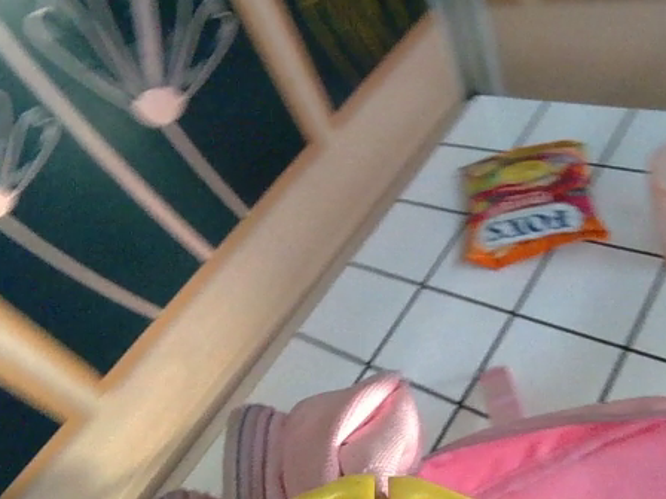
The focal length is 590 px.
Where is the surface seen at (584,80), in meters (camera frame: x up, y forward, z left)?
(0.204, 0.708, -0.305)

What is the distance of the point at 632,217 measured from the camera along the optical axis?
1.762 feet

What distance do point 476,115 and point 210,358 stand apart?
0.436 m

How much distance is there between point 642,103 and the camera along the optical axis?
0.676 meters

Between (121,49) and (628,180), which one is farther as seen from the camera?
(628,180)

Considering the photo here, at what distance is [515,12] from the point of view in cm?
70.7

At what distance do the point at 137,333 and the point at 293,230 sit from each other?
0.195 meters

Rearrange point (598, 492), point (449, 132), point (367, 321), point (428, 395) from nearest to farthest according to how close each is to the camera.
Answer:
1. point (598, 492)
2. point (428, 395)
3. point (367, 321)
4. point (449, 132)

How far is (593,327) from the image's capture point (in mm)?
477

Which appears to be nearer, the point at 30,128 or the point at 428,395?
the point at 30,128

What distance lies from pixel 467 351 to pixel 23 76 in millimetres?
400

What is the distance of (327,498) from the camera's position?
8.0 cm

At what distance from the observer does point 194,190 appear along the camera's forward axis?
1.756ft

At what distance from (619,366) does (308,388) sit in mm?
274

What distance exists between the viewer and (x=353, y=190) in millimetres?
686

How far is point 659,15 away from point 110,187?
56.3 centimetres

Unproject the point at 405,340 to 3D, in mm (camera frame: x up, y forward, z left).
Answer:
(-86, 547, -68)

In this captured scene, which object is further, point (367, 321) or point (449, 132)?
point (449, 132)

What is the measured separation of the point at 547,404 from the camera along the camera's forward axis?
448 mm

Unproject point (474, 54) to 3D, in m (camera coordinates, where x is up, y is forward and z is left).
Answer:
(0.251, 0.765, -0.183)

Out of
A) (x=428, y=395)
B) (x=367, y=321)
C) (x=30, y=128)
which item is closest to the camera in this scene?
(x=30, y=128)

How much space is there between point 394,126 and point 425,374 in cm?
33.0

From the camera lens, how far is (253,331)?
0.615 meters
